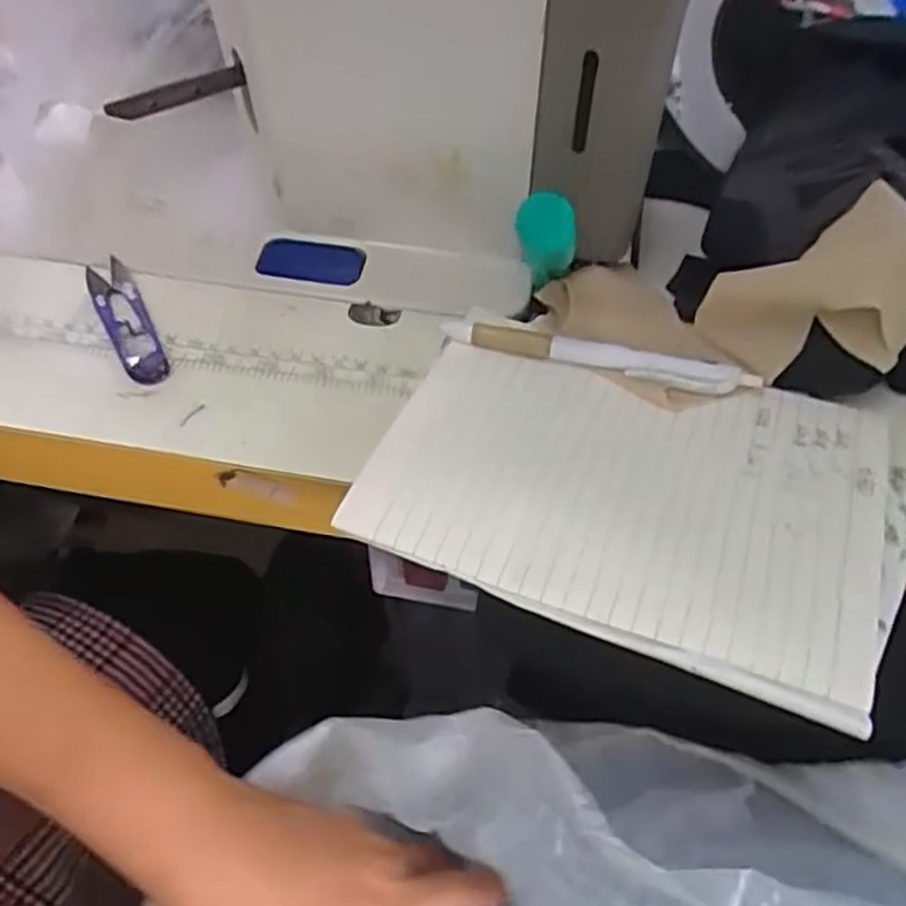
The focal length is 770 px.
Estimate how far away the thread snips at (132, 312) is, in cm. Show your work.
Opposite edges: (109, 257), (164, 380)
True size parallel to the image plane ~ 6.2 cm
Size in the image = sqrt((164 - 109)**2 + (380 - 257)**2) = 135 px
Depth = focal length * true size / size in the image = 770 * 6.2 / 135 = 35.4 cm
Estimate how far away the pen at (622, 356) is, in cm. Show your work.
Opposite edges: (444, 324), (762, 387)
True size parallel to the image plane ~ 14.3 cm
Size in the image = sqrt((762 - 444)**2 + (387 - 324)**2) = 324 px
Depth = focal length * true size / size in the image = 770 * 14.3 / 324 = 34.0 cm
